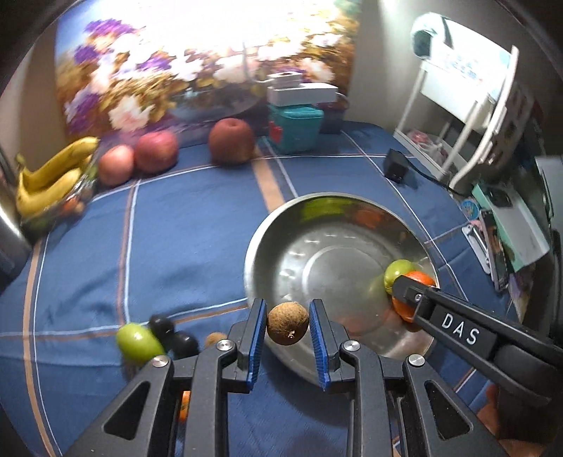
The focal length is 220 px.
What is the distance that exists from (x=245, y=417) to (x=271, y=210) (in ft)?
0.803

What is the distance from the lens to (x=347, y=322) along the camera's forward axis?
214 mm

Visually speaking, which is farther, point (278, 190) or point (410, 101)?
point (410, 101)

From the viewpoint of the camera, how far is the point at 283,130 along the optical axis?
0.326m

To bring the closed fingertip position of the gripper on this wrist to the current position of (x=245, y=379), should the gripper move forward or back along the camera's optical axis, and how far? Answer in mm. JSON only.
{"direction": "back", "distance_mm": 65}

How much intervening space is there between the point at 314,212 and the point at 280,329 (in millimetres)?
184

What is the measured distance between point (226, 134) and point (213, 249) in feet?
0.573

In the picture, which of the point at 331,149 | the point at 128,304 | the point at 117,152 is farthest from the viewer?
the point at 331,149

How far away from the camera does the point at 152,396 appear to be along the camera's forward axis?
4.6cm

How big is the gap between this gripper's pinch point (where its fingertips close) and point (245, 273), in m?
0.075

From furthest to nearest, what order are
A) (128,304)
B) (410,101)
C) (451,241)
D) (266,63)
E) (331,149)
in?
1. (410,101)
2. (331,149)
3. (451,241)
4. (266,63)
5. (128,304)

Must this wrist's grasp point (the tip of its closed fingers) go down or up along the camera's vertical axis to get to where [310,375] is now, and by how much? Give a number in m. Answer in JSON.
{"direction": "down", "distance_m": 0.069}

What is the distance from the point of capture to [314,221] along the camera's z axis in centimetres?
27.1

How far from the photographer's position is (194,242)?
24.0cm

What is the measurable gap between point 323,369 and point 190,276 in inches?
7.39

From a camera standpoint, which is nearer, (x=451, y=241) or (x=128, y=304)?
(x=128, y=304)

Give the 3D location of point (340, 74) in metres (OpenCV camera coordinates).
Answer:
(0.116, -0.360, 0.332)

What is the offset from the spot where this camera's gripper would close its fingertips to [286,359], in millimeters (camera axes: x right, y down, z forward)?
(2, 55, 27)

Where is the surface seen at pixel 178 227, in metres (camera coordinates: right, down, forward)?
(-0.135, -0.025, 0.249)

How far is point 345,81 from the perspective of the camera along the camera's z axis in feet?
1.133

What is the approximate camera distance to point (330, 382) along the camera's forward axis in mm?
65

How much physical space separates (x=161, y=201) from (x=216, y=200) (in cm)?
8.2

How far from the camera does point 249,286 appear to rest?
0.617 ft

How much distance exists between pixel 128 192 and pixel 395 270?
393mm

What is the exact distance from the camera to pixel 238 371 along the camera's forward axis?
0.069 meters

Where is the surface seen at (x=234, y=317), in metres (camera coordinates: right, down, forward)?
(-0.049, 0.069, 0.201)

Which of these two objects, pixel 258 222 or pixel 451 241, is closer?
pixel 258 222
